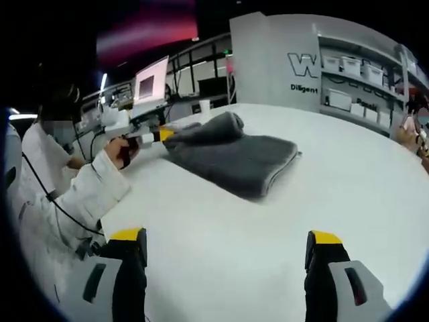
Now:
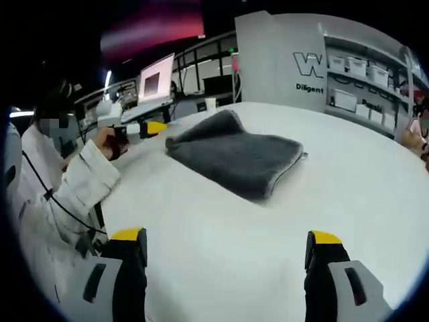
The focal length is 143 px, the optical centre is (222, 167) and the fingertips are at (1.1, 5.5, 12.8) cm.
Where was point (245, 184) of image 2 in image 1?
[241, 183]
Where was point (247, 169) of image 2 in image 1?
[244, 169]
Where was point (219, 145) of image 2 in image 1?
[216, 147]
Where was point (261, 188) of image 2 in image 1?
[256, 187]
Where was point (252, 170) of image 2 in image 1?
[248, 170]
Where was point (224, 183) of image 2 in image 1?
[219, 182]
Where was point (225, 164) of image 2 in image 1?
[222, 164]
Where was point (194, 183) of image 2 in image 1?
[192, 184]
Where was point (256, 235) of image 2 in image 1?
[253, 233]
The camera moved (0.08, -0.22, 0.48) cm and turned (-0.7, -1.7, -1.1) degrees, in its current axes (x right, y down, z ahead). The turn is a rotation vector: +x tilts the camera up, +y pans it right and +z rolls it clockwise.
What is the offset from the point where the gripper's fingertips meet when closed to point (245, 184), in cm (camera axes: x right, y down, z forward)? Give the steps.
In image 1: (241, 183)
Lens distortion: small
With the camera's turn undone = (241, 183) rotated by (0.7, 1.7, 1.1) degrees = (245, 182)
Parallax in y = 182 - 184 = -2 px, too small to triangulate
Depth by eye ≈ 22.0 cm
Right of the camera = (x - centre x) × depth / focal length = (245 - 222) × 22.0 / 143 = 3.5 cm
Down from the camera = (y - centre y) × depth / focal length = (184 - 167) × 22.0 / 143 = 2.6 cm
From the fingertips = (right, down, depth) - fingertips = (3.5, 2.6, 22.0) - (1.1, 5.5, 12.8) = (2.4, -2.9, 9.2) cm
Would closing now pinch that exact spot? no
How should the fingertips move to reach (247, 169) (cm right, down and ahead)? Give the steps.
In image 1: (244, 169)
Lens distortion: small
With the camera's turn undone = (244, 169) rotated by (0.7, 1.7, 1.1) degrees = (248, 168)
Parallax in x = 248 - 247 = 1 px, too small to triangulate
Depth by eye ≈ 23.9 cm
Right of the camera = (x - centre x) × depth / focal length = (247 - 222) × 23.9 / 143 = 4.2 cm
Down from the camera = (y - centre y) × depth / focal length = (169 - 167) × 23.9 / 143 = 0.3 cm
From the fingertips = (right, down, depth) - fingertips = (4.2, 0.3, 23.9) - (1.1, 5.5, 12.8) = (3.1, -5.2, 11.1) cm
Would closing now pinch that exact spot? no
